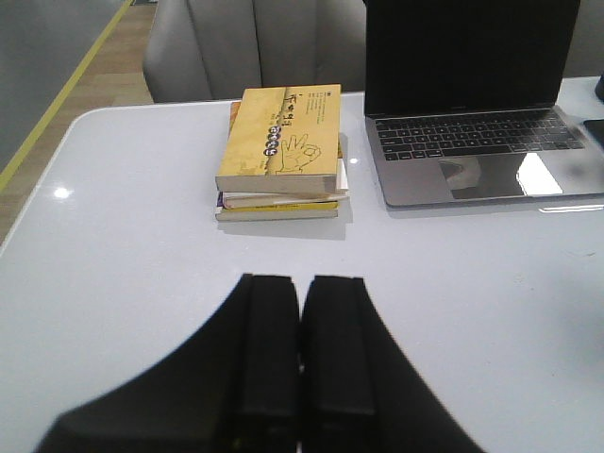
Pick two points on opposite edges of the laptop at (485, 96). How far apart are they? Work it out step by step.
Physical span ≈ 29.7 cm
Edge pixels: (365, 104), (557, 92)
Span in the image = √((557 − 365)² + (104 − 92)²) = 192 px
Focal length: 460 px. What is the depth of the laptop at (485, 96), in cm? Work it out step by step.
Distance from the camera = focal length × physical span ÷ span in the image = 460 × 29.7 ÷ 192 = 71.2 cm
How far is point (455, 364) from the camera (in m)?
0.429
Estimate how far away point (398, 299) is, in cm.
48.5
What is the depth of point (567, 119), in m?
0.699
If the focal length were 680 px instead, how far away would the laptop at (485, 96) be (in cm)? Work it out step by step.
Distance from the camera = focal length × physical span ÷ span in the image = 680 × 29.7 ÷ 192 = 105.2 cm
